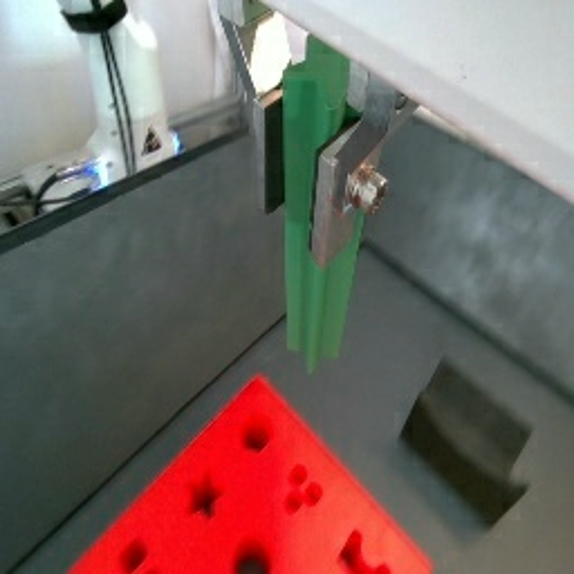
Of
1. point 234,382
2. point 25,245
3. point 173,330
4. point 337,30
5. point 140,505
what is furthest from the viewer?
point 234,382

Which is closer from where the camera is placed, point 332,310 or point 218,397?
point 332,310

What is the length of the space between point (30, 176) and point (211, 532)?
0.650 m

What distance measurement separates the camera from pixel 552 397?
1.657 feet

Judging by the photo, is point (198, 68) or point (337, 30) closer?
point (337, 30)

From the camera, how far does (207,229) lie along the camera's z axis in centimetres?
47.5

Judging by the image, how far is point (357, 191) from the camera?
0.362 feet

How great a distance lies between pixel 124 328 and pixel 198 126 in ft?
2.181

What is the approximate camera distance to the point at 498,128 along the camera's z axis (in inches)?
2.61

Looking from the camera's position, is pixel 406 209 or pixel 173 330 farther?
pixel 406 209

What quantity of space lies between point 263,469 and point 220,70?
3.089 ft

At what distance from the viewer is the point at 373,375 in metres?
0.501

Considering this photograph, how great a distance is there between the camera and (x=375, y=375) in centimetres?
50.1

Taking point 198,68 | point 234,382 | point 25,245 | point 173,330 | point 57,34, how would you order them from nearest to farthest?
point 25,245, point 173,330, point 234,382, point 57,34, point 198,68

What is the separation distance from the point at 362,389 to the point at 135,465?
11.69 inches

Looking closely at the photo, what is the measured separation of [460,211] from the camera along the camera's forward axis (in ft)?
1.958

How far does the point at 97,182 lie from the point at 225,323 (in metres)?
0.352

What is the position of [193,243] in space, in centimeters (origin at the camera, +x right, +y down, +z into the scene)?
(-11.3, -4.6, 46.2)

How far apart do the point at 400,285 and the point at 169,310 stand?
392 millimetres

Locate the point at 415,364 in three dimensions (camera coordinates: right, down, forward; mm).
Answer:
(201, 83, 519)

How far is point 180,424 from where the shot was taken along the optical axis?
434 mm

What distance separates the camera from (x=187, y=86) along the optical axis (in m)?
1.008

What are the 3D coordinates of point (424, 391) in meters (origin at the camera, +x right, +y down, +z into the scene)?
(0.201, 0.106, 0.485)
